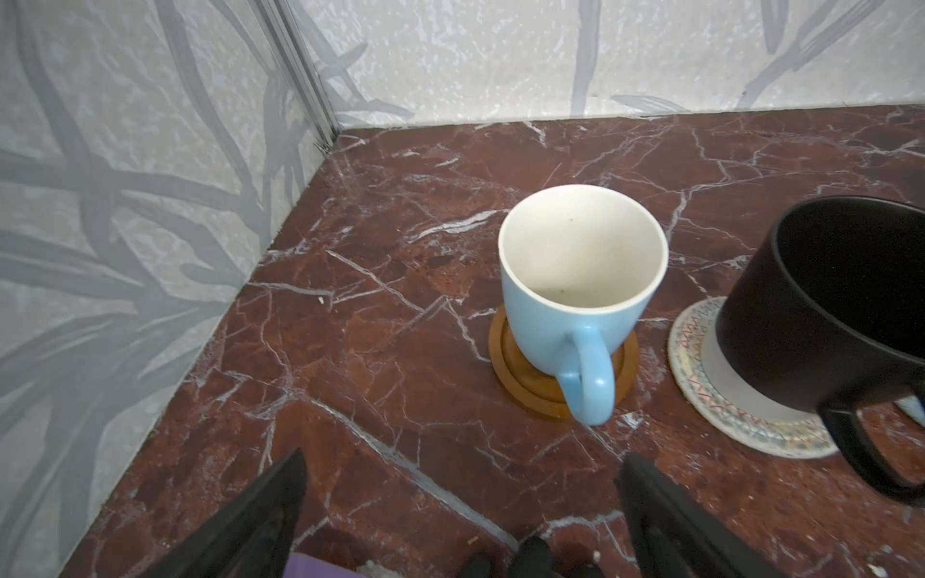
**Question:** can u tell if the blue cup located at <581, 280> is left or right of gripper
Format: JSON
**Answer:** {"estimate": "right"}

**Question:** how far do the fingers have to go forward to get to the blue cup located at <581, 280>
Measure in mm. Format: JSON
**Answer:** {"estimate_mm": 150}

